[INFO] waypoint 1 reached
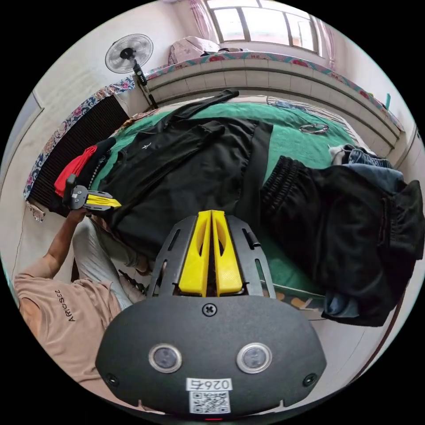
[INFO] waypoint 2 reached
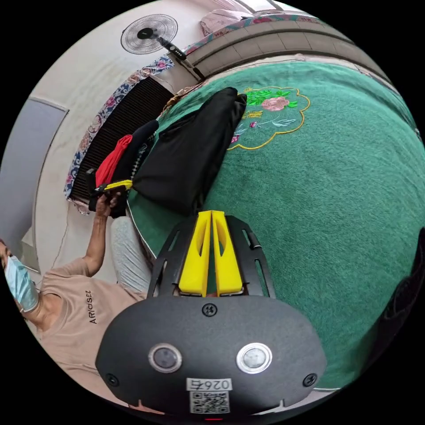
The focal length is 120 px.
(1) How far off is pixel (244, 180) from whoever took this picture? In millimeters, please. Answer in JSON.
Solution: {"value_mm": 189}
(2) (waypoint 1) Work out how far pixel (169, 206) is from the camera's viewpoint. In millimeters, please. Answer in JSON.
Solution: {"value_mm": 336}
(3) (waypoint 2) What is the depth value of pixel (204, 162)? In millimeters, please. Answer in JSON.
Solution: {"value_mm": 234}
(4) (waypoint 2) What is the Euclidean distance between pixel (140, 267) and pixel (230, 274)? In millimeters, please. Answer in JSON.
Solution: {"value_mm": 484}
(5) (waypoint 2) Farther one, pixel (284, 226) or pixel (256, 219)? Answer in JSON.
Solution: {"value": "pixel (256, 219)"}
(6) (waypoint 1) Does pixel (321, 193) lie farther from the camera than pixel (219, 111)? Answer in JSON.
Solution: {"value": false}
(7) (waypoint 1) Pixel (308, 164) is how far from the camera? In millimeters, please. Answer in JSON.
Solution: {"value_mm": 303}
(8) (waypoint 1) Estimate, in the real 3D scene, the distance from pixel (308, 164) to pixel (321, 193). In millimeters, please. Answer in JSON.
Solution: {"value_mm": 123}
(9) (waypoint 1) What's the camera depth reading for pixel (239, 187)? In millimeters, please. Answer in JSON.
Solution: {"value_mm": 305}
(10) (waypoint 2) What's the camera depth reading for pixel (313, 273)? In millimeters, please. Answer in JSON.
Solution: {"value_mm": 97}
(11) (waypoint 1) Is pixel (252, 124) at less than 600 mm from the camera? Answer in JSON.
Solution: {"value": true}
